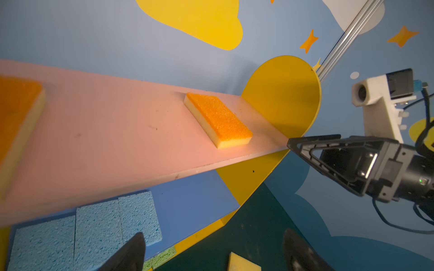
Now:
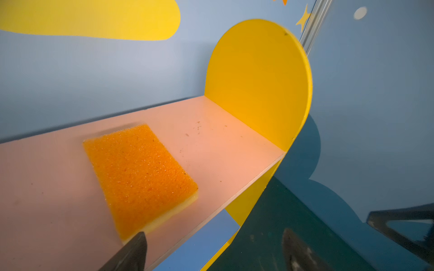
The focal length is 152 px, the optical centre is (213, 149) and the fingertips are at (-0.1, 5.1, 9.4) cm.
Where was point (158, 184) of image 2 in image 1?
[233, 125]
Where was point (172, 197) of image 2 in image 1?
[241, 133]
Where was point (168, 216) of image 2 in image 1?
[237, 143]
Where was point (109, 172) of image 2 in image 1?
[207, 111]
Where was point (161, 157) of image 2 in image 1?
[231, 115]
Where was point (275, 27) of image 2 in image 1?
[305, 64]
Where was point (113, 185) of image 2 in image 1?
[211, 117]
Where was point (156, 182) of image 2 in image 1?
[232, 124]
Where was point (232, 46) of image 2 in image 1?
[273, 68]
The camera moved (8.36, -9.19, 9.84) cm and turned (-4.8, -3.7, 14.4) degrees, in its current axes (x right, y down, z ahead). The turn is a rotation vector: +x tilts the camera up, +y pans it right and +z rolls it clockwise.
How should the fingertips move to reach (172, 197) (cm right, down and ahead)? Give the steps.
Same point in image 1: (241, 133)
Lens distortion: small, but non-square pixels can throw off triangulation
Estimated depth ≈ 14.0 cm
Right of the camera ≈ -3.8 cm
Down from the camera ≈ 4.1 cm
Offset = (right, down, depth) − fingertips = (-3.8, 4.1, 14.0) − (-0.1, 5.1, 9.4) = (-3.7, -1.0, 4.6) cm
Is that point where the fingertips would close? no
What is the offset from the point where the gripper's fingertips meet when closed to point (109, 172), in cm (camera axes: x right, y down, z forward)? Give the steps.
Same point in image 1: (207, 111)
Lens distortion: small
Without the rotation = (207, 111) rotated by (4.8, 3.7, -14.4) degrees = (206, 99)
Shift in x = 206 − 109 = 97 px
Pixels from centre = 206 − 213 = -7 px
Depth = (focal length × move right − pixels from centre × move ahead) ÷ shift = (152 × 8.36 − (-7) × 9.84) ÷ 97 = (1270.72 − (-68.88)) ÷ 97 = 1339.6 ÷ 97 = 13.8 cm
Right of the camera ≈ -9.4 cm
Down from the camera ≈ 1.9 cm
Offset = (right, down, depth) − fingertips = (-9.4, 1.9, 13.8) − (-0.1, 5.1, 9.4) = (-9.3, -3.2, 4.4) cm
Is that point where the fingertips would close? no
